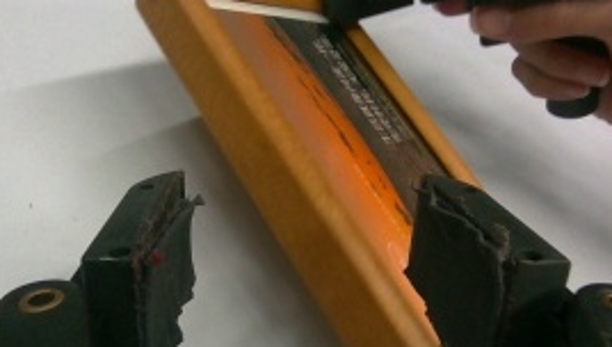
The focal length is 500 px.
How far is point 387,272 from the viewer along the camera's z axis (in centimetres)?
13.9

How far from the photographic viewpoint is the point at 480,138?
31.8 centimetres

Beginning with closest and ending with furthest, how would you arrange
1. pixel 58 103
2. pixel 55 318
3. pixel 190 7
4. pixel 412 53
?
1. pixel 55 318
2. pixel 190 7
3. pixel 58 103
4. pixel 412 53

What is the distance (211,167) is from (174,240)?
0.130 meters

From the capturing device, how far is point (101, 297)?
0.070 m

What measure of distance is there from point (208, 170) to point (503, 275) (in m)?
0.154

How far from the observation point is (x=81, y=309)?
6.4cm

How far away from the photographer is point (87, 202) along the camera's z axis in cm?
17.8

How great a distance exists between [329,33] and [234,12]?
0.180ft

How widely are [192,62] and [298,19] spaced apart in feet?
0.227

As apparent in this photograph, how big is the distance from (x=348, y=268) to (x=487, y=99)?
25.7cm

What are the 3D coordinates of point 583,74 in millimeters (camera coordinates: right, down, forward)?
(126, -45, 243)

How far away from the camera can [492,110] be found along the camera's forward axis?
348 millimetres

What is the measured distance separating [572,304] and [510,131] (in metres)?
0.284

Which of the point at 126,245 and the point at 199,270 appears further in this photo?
the point at 199,270

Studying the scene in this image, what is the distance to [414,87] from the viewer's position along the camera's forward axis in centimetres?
32.8

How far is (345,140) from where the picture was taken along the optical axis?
0.186 metres

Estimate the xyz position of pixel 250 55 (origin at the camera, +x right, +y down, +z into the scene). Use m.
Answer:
(-0.020, -0.042, 0.178)

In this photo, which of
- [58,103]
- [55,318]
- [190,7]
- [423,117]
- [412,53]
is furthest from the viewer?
[412,53]

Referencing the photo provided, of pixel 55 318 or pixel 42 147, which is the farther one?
pixel 42 147

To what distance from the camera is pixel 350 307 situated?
14.0 centimetres

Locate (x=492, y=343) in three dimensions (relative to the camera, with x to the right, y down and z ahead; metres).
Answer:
(0.029, 0.027, 0.079)

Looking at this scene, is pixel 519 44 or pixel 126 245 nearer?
pixel 126 245
